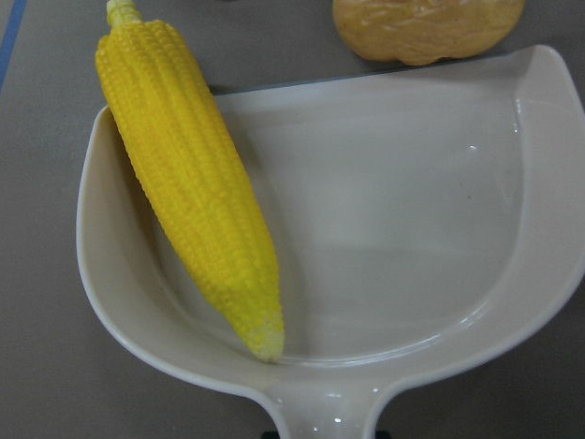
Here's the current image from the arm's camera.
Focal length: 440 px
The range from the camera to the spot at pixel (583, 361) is 19.3 cm.
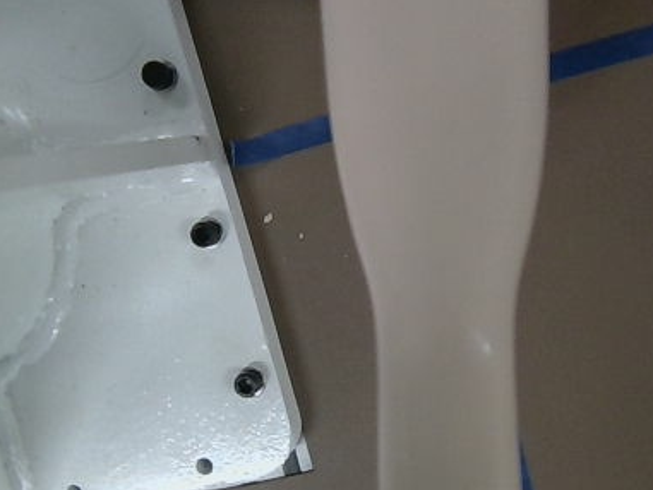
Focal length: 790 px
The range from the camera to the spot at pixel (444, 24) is 11.8 cm.
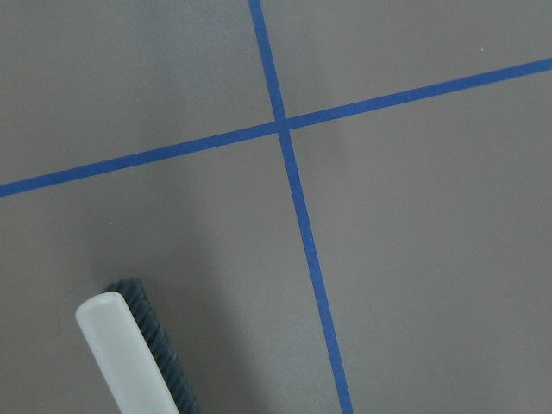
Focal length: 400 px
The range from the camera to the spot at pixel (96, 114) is 33.8 cm.
